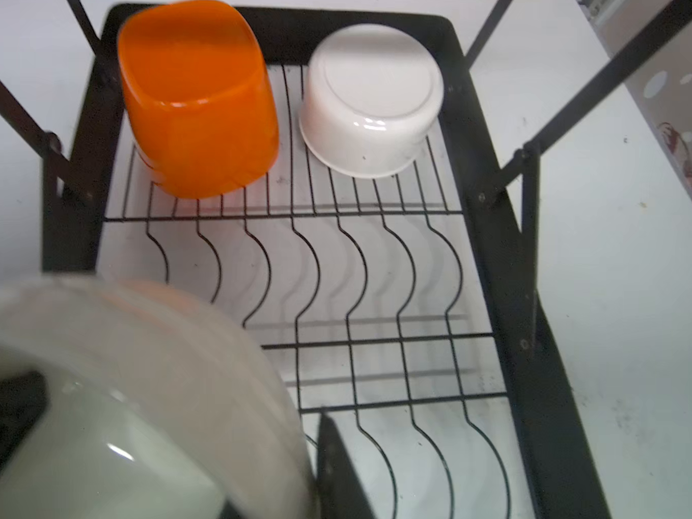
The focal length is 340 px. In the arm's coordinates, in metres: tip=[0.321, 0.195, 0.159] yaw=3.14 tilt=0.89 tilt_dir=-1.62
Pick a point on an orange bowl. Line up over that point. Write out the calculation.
Orange bowl: pixel (196, 96)
Going straight down, the gripper lands at: (291, 434)
Error right in the image ≈ -0.051 m
Error up in the image ≈ 0.160 m
Image right, in the arm's axes = (cos(yaw), sin(yaw)) = (cos(3.14), sin(3.14)) = (-1.000, 0.002)
Image up, in the arm's axes = (-sin(yaw), cos(yaw)) = (-0.002, -1.000)
Move = error right × image right + error up × image up = -0.051 × (-1.000, 0.002) + 0.160 × (-0.002, -1.000) = (0.051, -0.160) m
New position = tip + move = (0.321, 0.195) + (0.051, -0.160) = (0.372, 0.035) m
Distance to move = √(0.051² + (-0.160)²) = 0.168 m
Already lined up (within 0.02 m)? 0.168 ≥ 0.02, so no
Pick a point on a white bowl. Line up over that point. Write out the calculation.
White bowl: pixel (371, 96)
Going straight down, the gripper lands at: (291, 434)
Error right in the image ≈ 0.061 m
Error up in the image ≈ 0.189 m
Image right, in the arm's axes = (cos(yaw), sin(yaw)) = (cos(3.14), sin(3.14)) = (-1.000, 0.002)
Image up, in the arm's axes = (-sin(yaw), cos(yaw)) = (-0.002, -1.000)
Move = error right × image right + error up × image up = 0.061 × (-1.000, 0.002) + 0.189 × (-0.002, -1.000) = (-0.061, -0.189) m
New position = tip + move = (0.321, 0.195) + (-0.061, -0.189) = (0.260, 0.006) m
Distance to move = √((-0.061)² + (-0.189)²) = 0.199 m
Already lined up (within 0.02 m)? 0.199 ≥ 0.02, so no
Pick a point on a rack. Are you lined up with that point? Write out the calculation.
Rack: pixel (491, 234)
Going straight down, the gripper lands at: (291, 434)
Error right in the image ≈ 0.147 m
Error up in the image ≈ 0.107 m
Image right, in the arm's axes = (cos(yaw), sin(yaw)) = (cos(3.14), sin(3.14)) = (-1.000, 0.002)
Image up, in the arm's axes = (-sin(yaw), cos(yaw)) = (-0.002, -1.000)
Move = error right × image right + error up × image up = 0.147 × (-1.000, 0.002) + 0.107 × (-0.002, -1.000) = (-0.147, -0.107) m
New position = tip + move = (0.321, 0.195) + (-0.147, -0.107) = (0.174, 0.088) m
Distance to move = √((-0.147)² + (-0.107)²) = 0.182 m
Lined up (within 0.02 m)? 0.182 ≥ 0.02, so no
